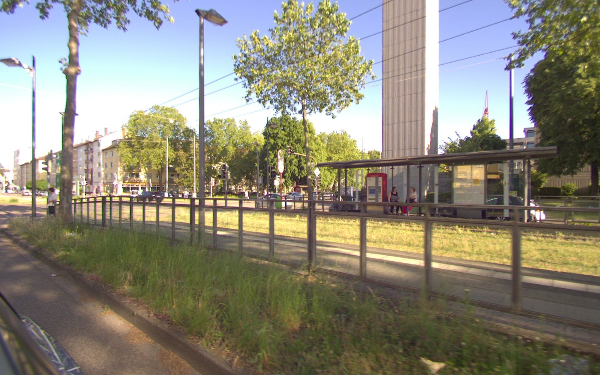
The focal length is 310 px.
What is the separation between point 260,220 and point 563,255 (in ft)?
39.7

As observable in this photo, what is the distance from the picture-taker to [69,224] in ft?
29.7

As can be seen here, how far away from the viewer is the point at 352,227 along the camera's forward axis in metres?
12.5

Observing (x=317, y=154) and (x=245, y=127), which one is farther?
(x=245, y=127)

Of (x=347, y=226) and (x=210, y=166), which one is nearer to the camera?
(x=347, y=226)

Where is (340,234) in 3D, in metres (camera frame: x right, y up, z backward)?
(1.41, -1.47, -9.80)

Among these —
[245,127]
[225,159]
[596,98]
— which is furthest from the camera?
[245,127]

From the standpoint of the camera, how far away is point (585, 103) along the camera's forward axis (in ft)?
83.4

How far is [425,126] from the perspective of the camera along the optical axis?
34.1 m

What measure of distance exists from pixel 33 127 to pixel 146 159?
228 feet

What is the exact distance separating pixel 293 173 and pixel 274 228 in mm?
47864

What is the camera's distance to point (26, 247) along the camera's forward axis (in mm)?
7789

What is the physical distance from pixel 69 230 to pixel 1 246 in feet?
6.03

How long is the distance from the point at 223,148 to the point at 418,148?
161 feet

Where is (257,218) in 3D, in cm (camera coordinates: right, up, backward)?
(-198, -165, -1644)

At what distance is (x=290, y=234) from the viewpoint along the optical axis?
10.5m

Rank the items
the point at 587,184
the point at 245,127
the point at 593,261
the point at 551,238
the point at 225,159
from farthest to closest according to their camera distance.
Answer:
the point at 245,127 → the point at 225,159 → the point at 587,184 → the point at 551,238 → the point at 593,261

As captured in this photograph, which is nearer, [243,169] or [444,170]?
[444,170]

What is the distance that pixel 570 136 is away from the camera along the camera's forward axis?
27428 mm

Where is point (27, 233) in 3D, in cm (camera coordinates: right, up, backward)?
(-752, -129, -874)

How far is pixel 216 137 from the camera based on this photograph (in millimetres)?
71242

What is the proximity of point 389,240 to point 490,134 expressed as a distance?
200 ft

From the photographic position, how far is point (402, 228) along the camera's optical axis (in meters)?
11.4
